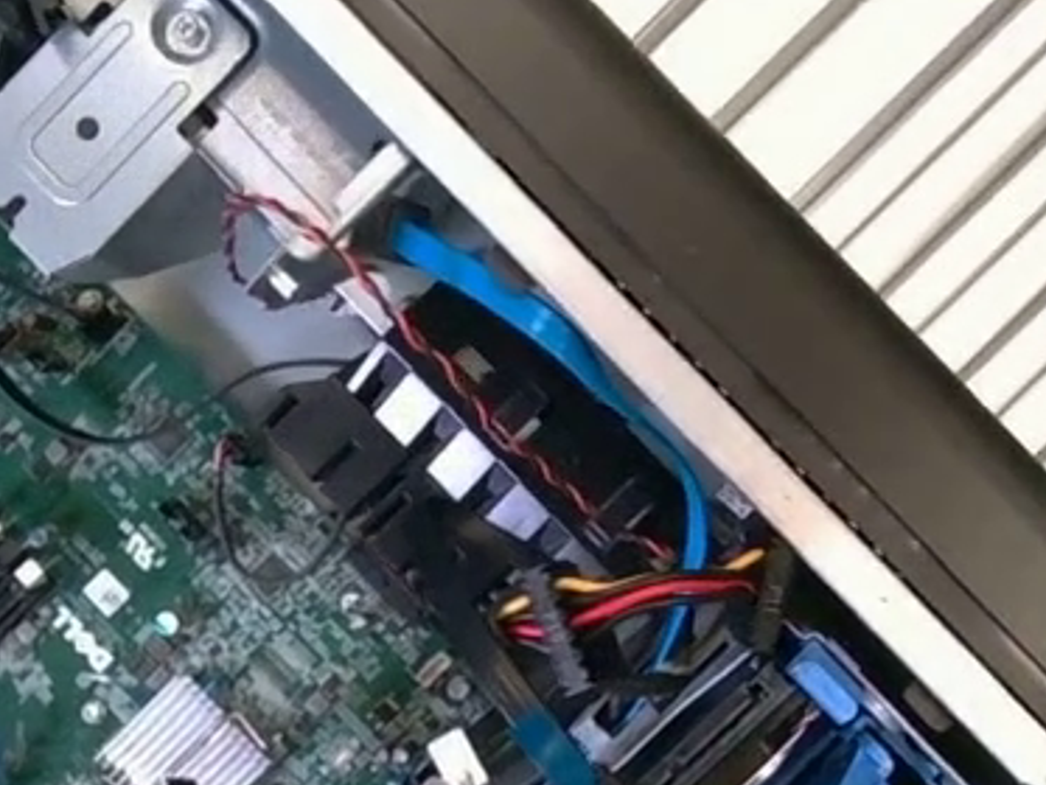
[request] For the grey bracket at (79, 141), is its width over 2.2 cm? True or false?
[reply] True.
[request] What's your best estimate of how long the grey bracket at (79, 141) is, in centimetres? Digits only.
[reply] 8.1
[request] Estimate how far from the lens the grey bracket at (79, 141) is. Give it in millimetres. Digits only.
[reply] 293
